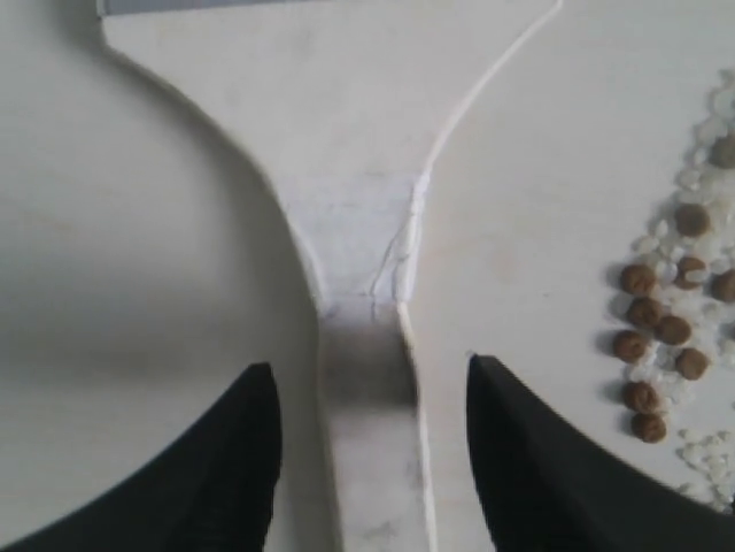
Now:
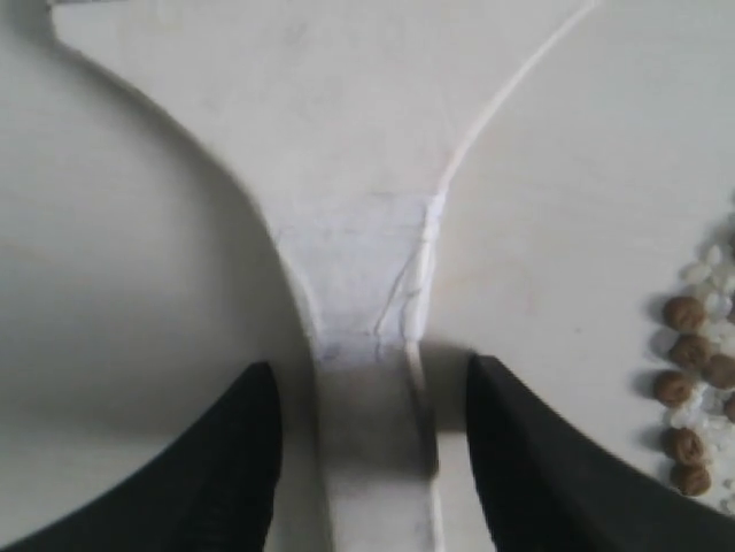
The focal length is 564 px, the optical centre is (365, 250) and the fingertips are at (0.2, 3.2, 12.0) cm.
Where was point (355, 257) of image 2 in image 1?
[353, 227]
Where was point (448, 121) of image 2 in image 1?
[430, 111]
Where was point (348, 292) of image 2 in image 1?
[348, 258]
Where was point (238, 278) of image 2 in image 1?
[253, 250]
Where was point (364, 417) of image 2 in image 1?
[362, 369]
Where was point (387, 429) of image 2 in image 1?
[381, 379]
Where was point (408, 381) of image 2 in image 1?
[399, 337]
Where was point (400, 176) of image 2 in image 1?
[390, 158]
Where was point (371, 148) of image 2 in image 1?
[366, 133]
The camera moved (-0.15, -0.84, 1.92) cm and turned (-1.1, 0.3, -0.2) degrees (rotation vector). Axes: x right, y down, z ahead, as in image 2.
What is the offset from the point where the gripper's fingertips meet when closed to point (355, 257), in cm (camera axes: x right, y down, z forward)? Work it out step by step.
Same point in image 1: (353, 227)
Lens distortion: small
With the camera's turn undone = (353, 227) rotated by (1.1, -0.3, 0.2) degrees = (350, 216)
Disparity in y = 216 - 257 = -41 px
Pixels from centre = 216 - 250 = -34 px
Depth = (focal length * move down - pixels from centre * move ahead) / disparity = (564 * (-0.84) - (-34) * 1.92) / (-41) = (-473.76 - (-65.28)) / (-41) = -408.48 / (-41) = 10.0 cm
Right of the camera = (x - centre x) * depth / focal length = (355 - 365) * 10.0 / 564 = -0.2 cm
Down from the camera = (y - centre y) * depth / focal length = (257 - 250) * 10.0 / 564 = 0.1 cm
From the fingertips = (right, down, depth) - fingertips = (-0.2, 0.1, 10.0) - (0.2, 3.2, 12.0) = (-0.4, -3.1, -2.0) cm
Between the fingers? no
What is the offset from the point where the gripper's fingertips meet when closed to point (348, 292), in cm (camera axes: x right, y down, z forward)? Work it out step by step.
Same point in image 1: (348, 258)
Lens distortion: small
With the camera's turn undone = (348, 258) rotated by (1.1, -0.3, 0.2) degrees = (345, 247)
Disparity in y = 247 - 292 = -45 px
Pixels from centre = 247 - 250 = -3 px
Depth = (focal length * move down - pixels from centre * move ahead) / disparity = (564 * (-0.84) - (-3) * 1.92) / (-45) = (-473.76 - (-5.76)) / (-45) = -468 / (-45) = 10.4 cm
Right of the camera = (x - centre x) * depth / focal length = (348 - 365) * 10.4 / 564 = -0.3 cm
Down from the camera = (y - centre y) * depth / focal length = (292 - 250) * 10.4 / 564 = 0.8 cm
From the fingertips = (right, down, depth) - fingertips = (-0.3, 0.8, 10.4) - (0.2, 3.2, 12.0) = (-0.5, -2.4, -1.6) cm
Between the fingers? no
